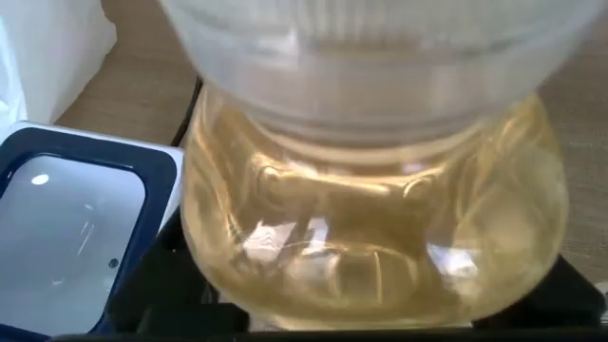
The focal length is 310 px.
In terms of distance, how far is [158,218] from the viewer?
15.0 cm

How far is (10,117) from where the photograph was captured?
0.596ft

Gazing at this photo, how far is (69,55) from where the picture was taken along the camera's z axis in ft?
0.753

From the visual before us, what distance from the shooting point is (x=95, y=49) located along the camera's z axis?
0.251 m

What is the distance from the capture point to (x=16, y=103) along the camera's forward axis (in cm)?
18.5
